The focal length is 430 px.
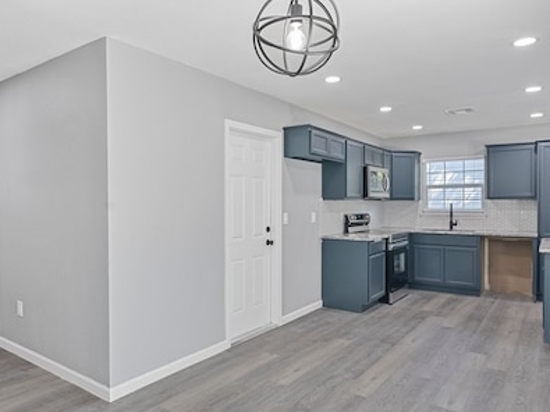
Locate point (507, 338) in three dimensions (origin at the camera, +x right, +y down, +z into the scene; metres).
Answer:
(2.28, 1.32, 4.36)

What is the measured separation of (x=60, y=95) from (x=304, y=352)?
9.78ft

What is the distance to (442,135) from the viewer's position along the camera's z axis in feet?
23.9

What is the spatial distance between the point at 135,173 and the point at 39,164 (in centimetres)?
98

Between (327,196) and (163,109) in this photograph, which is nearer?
(163,109)

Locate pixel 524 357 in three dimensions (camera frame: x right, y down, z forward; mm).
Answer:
(2165, 1324, 3867)

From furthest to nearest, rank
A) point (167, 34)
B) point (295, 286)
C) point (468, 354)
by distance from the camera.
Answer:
1. point (295, 286)
2. point (468, 354)
3. point (167, 34)

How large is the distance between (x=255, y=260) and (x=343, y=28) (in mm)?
2412

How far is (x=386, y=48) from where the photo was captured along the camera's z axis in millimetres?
3283

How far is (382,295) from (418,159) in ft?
8.71

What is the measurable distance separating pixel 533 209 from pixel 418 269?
186 cm

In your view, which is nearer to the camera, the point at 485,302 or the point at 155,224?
the point at 155,224

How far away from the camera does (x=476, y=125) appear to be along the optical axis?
21.6ft

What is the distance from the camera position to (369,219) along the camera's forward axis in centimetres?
683

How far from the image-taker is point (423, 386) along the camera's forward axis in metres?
3.20

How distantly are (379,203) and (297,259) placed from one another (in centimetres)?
304

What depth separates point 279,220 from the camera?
466 cm

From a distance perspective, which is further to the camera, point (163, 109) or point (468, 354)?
point (468, 354)

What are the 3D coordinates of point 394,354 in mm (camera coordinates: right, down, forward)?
(1053, 1321, 3852)

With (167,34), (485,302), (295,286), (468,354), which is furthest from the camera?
(485,302)

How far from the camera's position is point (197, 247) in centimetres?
359

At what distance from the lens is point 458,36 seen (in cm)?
310

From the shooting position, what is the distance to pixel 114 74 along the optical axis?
9.57ft
